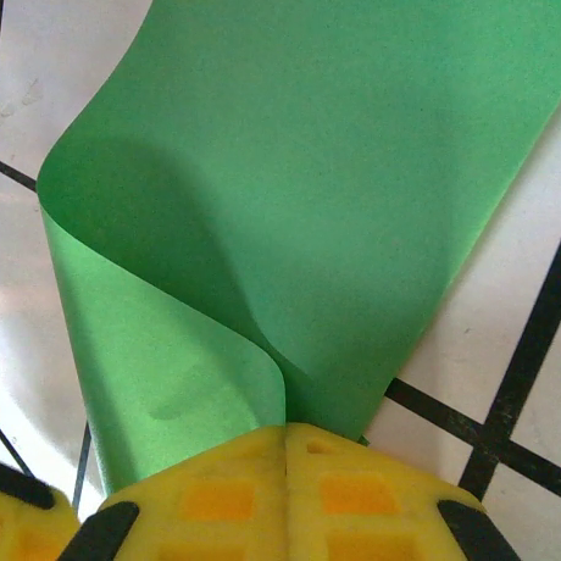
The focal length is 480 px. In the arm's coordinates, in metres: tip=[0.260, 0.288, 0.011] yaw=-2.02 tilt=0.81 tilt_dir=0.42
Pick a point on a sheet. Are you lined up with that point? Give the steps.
Sheet: pixel (311, 159)
Where the gripper would land if lowered straight down: (295, 446)
Offset right in the picture ≈ 0.008 m
Offset up in the picture ≈ 0.056 m
Picture right, in the arm's axes = (cos(yaw), sin(yaw)) = (cos(-2.02), sin(-2.02)) = (-0.434, -0.901)
Picture up, in the arm's axes = (-sin(yaw), cos(yaw)) = (0.901, -0.434)
Move = offset right * picture right + offset up * picture up = 0.008 * (-0.434, -0.901) + 0.056 * (0.901, -0.434) = (0.047, -0.032) m
New position = tip + move = (0.260, 0.288) + (0.047, -0.032) = (0.307, 0.256) m
Length of the move = sqrt(0.047^2 + (-0.032)^2) = 0.057 m
Lined up (within 0.02 m)? 0.057 >= 0.02, so no
